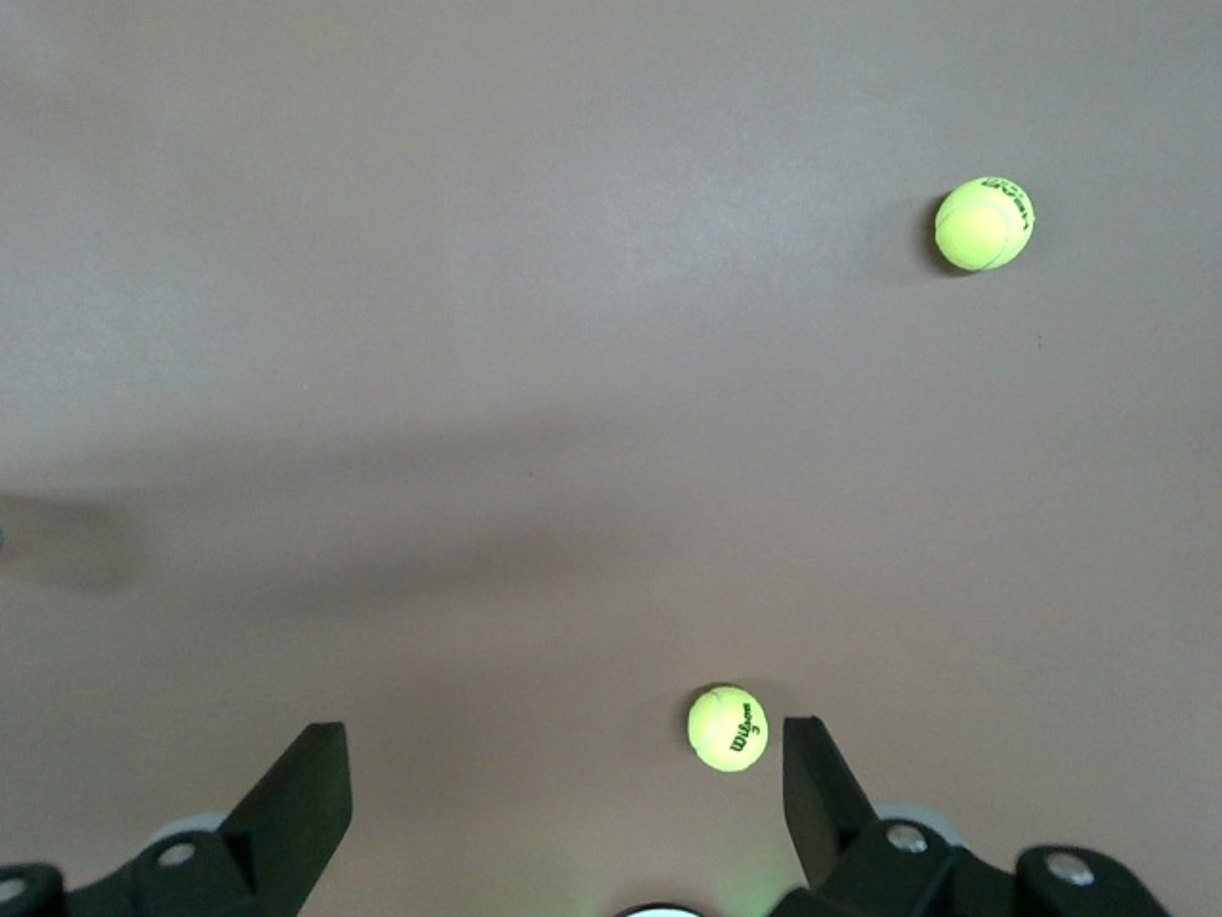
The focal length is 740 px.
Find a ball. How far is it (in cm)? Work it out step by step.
Pixel: (986, 218)
Edges: (985, 176), (985, 270)
Size in the image = 270 − 176 = 94 px
Real size ≈ 6.7 cm
Depth = focal length × real size ÷ size in the image = 740 × 6.7 ÷ 94 = 52.7 cm
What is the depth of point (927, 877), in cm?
9.6
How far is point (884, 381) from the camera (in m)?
0.608
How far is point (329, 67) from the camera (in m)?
0.556
